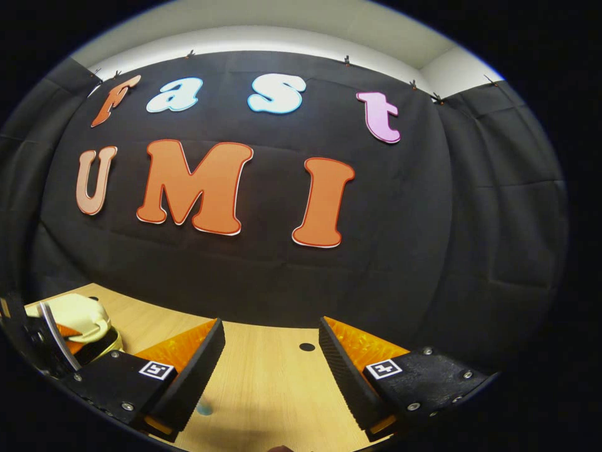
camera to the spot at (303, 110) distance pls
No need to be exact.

The camera is 551 mm from the spot at (303, 110).

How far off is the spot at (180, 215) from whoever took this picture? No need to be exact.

Depth: 520 mm.

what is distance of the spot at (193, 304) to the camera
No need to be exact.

Depth: 583 mm.

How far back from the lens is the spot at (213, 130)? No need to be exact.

Maybe 512 mm.

